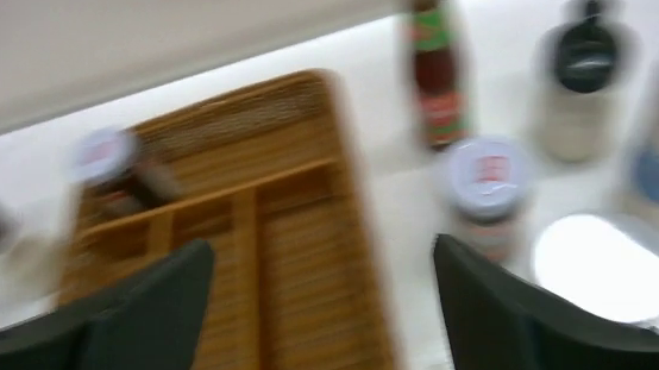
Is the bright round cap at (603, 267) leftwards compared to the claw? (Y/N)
N.
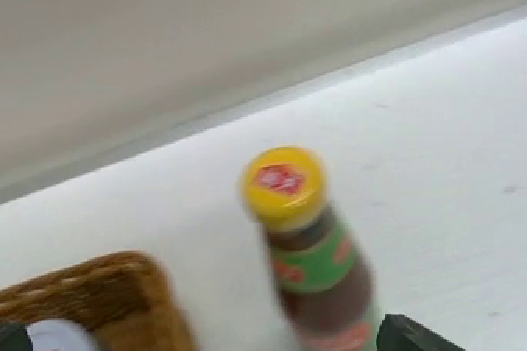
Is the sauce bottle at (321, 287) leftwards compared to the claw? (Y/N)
N.
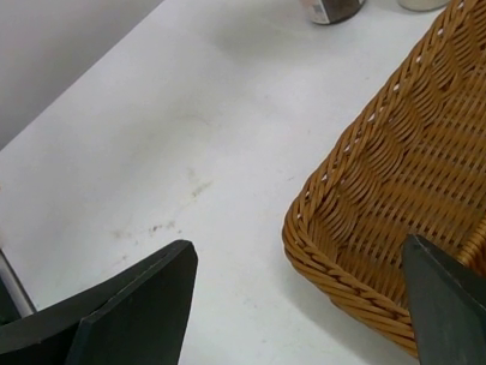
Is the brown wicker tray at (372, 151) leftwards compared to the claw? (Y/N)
N.
